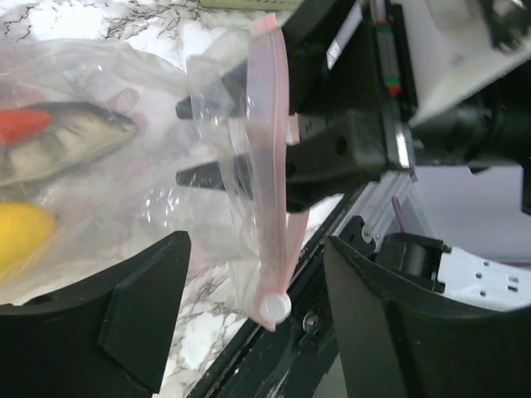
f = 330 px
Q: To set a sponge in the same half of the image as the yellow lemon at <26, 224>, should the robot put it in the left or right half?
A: left
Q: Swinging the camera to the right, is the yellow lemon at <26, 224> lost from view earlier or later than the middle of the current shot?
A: earlier
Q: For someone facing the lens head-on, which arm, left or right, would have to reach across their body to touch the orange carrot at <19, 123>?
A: left
